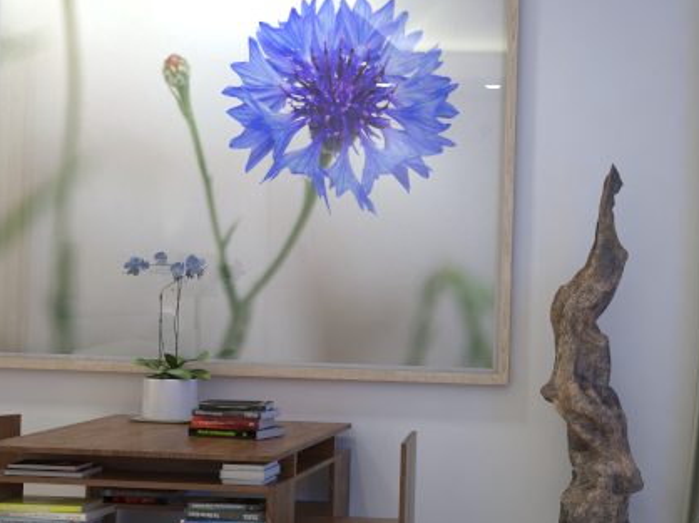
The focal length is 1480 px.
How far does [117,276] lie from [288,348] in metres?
0.58

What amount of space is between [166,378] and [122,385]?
288mm

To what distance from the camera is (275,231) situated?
15.1 ft

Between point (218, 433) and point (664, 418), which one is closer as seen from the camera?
point (218, 433)

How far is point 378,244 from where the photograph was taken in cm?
453

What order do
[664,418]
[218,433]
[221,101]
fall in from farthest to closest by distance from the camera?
[221,101]
[664,418]
[218,433]

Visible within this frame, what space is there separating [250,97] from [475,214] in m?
0.79

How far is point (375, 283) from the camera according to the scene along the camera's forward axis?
4526mm

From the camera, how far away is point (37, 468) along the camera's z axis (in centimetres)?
382

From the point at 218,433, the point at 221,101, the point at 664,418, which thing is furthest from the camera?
the point at 221,101

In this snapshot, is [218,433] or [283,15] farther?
[283,15]

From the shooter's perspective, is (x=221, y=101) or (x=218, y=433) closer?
(x=218, y=433)

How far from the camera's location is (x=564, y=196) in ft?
14.5

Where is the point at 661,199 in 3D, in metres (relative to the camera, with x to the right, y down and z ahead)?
(0.93, -0.19, 4.36)

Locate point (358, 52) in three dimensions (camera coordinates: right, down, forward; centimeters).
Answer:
(3, -64, 455)

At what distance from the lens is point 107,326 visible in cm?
470

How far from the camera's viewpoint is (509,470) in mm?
4442

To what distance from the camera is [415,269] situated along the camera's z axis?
4.50m

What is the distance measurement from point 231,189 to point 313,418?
0.75m

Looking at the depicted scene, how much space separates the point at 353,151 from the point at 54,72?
3.21 ft

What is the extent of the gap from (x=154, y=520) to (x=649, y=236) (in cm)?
175

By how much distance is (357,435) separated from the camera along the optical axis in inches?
179

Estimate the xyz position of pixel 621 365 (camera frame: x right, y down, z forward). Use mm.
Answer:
(812, 311, 4375)
